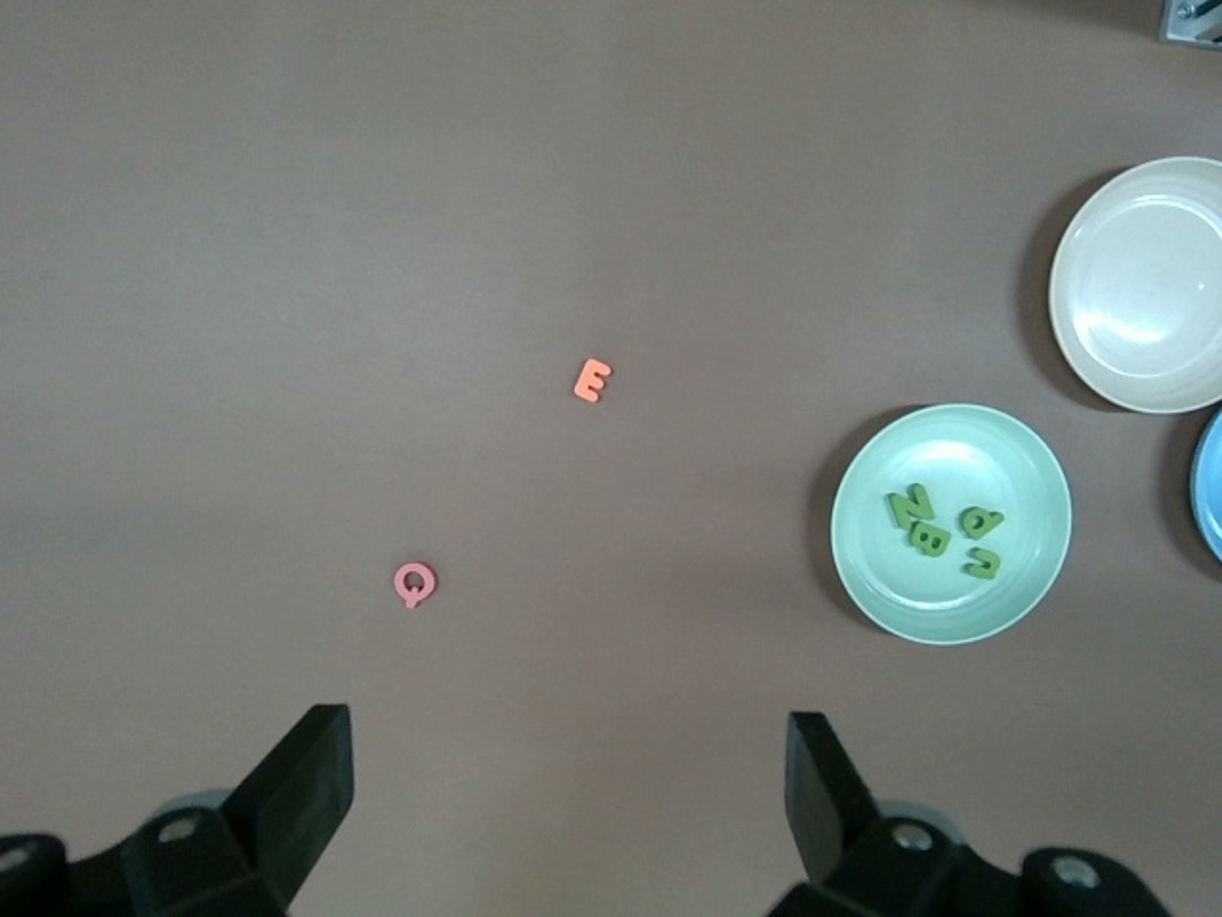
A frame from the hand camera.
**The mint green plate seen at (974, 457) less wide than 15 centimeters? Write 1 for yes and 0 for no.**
0

